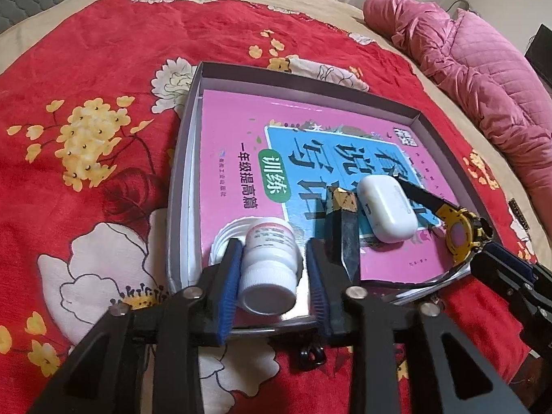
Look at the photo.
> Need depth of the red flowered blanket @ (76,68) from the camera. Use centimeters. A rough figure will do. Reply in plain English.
The range from the camera to the red flowered blanket @ (76,68) is 19 centimeters.
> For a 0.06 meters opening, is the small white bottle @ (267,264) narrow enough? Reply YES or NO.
YES
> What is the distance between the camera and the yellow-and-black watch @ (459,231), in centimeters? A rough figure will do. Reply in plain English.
The camera sees the yellow-and-black watch @ (459,231) at a depth of 18 centimeters.
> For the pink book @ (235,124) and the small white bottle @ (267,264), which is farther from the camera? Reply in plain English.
Out of the pink book @ (235,124) and the small white bottle @ (267,264), the one further from the camera is the pink book.
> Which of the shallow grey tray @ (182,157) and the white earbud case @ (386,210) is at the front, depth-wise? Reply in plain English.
When the shallow grey tray @ (182,157) and the white earbud case @ (386,210) are compared by distance to the camera, the closer is the shallow grey tray.
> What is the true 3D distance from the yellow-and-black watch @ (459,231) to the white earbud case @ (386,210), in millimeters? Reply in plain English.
The actual distance between the yellow-and-black watch @ (459,231) and the white earbud case @ (386,210) is close to 89 millimeters.
